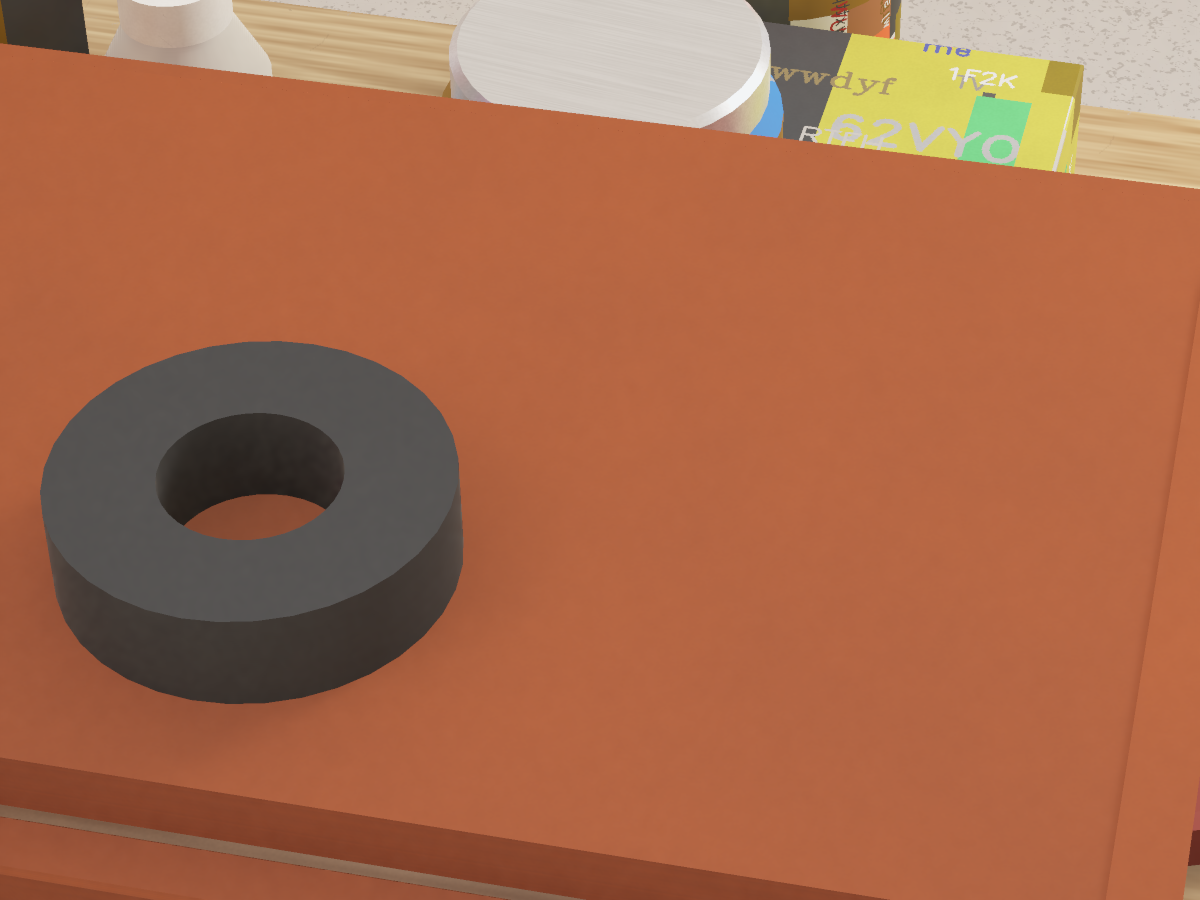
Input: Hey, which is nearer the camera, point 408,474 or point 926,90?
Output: point 408,474
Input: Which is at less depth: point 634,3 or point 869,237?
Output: point 869,237
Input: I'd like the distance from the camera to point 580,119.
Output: 0.694 meters
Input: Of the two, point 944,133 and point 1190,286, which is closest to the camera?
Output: point 1190,286
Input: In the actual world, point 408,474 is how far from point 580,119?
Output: 0.130 meters
